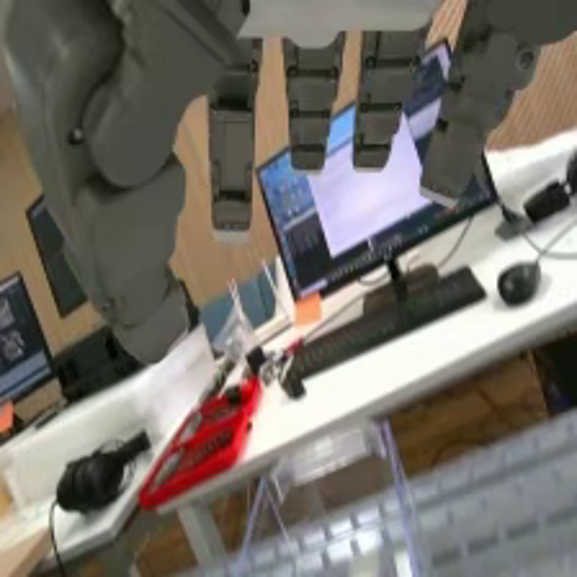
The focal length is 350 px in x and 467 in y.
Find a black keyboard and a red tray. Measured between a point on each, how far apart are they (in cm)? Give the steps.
Black keyboard: pixel (452, 292), depth: about 72.7 cm
Red tray: pixel (197, 454), depth: about 70.2 cm
Gap across the image: about 57.5 cm
Depth gap = 72.7 - 70.2 = 2.5 cm
Distance = sqrt(gap across the image^2 + depth gap^2) = sqrt(57.5^2 + 2.5^2) = 57.6 cm
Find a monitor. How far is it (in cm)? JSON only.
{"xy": [24, 356], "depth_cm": 127.4}
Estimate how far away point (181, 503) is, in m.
0.64
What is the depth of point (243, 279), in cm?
289.0
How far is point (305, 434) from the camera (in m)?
0.59
